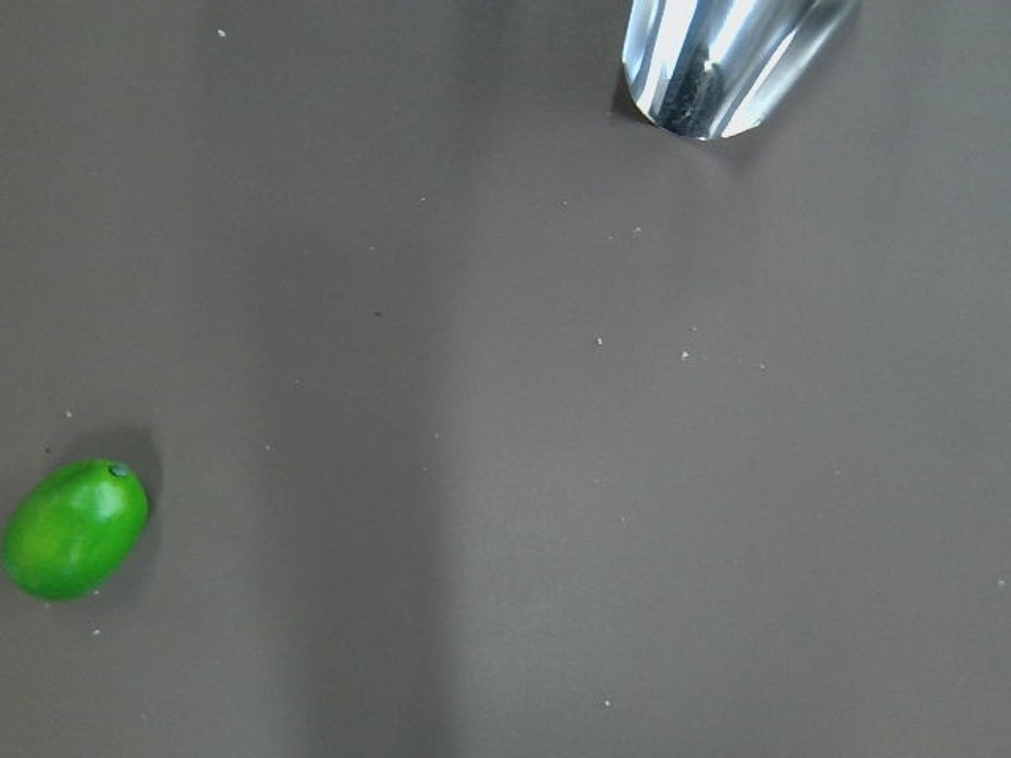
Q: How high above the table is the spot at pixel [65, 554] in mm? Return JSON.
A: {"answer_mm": 47}
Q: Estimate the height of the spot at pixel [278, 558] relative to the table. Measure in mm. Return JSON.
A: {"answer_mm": 0}
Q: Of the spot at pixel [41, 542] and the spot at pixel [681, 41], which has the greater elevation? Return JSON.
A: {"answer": "spot at pixel [41, 542]"}
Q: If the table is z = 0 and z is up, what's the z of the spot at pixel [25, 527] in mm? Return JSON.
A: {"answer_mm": 46}
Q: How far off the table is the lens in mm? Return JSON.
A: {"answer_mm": 349}
